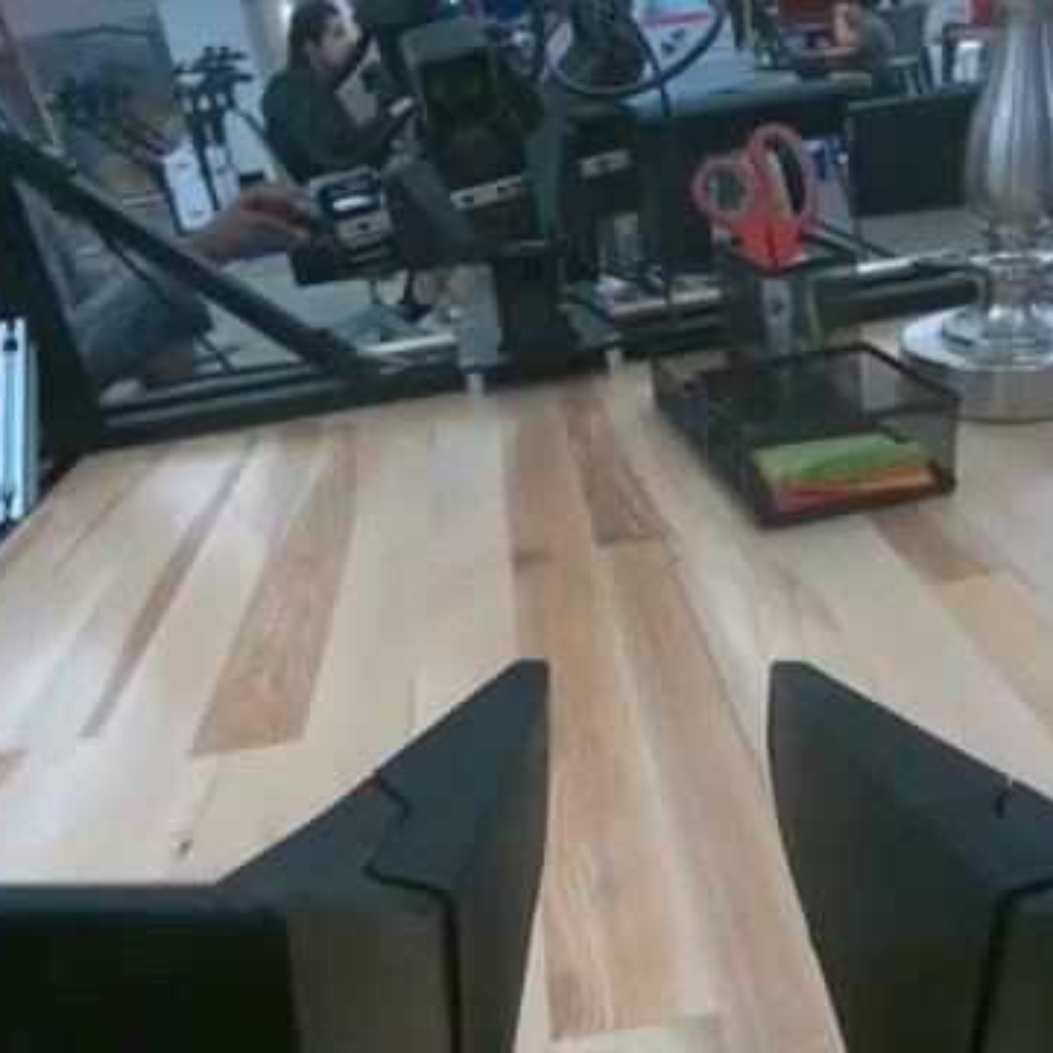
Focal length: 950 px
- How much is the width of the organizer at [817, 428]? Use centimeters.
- ~14.7 centimeters
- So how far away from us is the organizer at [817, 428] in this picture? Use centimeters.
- ~49.2 centimeters
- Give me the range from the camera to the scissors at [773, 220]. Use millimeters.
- ~545 millimeters
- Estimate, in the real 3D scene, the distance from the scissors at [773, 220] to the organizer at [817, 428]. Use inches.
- ~5.4 inches
